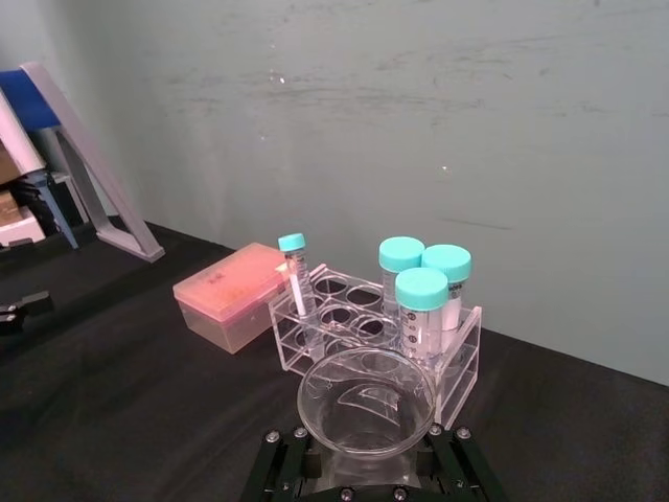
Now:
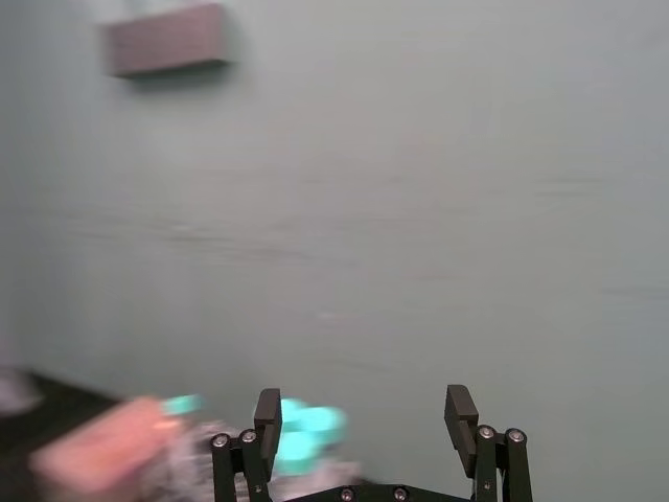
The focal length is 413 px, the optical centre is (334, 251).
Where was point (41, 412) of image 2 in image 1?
[174, 259]
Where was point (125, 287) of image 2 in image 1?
[233, 151]
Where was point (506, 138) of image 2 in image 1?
out of view
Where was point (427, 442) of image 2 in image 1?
[553, 303]
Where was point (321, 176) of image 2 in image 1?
out of view
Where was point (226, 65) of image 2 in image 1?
out of view
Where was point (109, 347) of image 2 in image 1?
[226, 212]
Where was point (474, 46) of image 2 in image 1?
out of view
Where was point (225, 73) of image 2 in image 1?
out of view
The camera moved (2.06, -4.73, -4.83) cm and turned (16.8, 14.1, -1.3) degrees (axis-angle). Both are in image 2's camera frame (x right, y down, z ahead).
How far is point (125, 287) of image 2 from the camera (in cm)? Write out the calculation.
In image 1: (233, 151)
Lens distortion: small
With the camera's turn undone = (233, 151) rotated by (-16.8, -14.1, 1.3) degrees = (121, 267)
Disparity in y = 267 − 287 = -20 px
Pixels from centre = 267 − 251 = 16 px
Depth = (focal length × move down − pixels from centre × move ahead) ÷ disparity = (413 × (-4.73) − 16 × (-4.83)) ÷ (-20) = (-1953.49 − (-77.28)) ÷ (-20) = -1876.21 ÷ (-20) = 93.8 cm
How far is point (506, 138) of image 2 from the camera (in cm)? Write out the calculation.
In image 1: out of view, so can't triangulate
Depth by eye ≈ 56.3 cm
